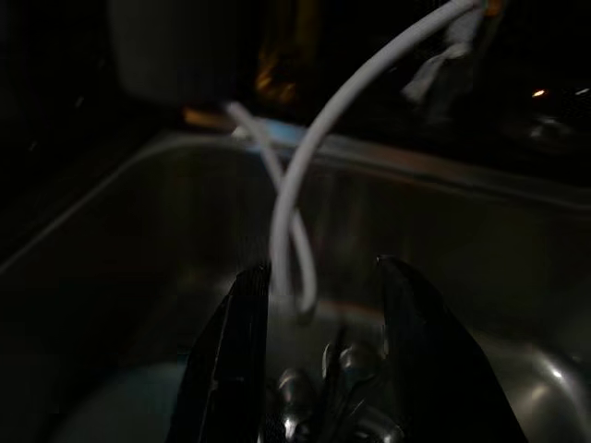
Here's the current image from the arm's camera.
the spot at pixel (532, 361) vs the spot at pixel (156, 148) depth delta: 6.7 centimeters
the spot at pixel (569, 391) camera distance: 37.0 centimeters
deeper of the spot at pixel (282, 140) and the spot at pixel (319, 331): The spot at pixel (319, 331)
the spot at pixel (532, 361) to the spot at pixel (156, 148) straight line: 43.5 centimeters
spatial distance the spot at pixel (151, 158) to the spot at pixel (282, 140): 11.5 centimeters
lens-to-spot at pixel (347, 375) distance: 36.8 centimeters
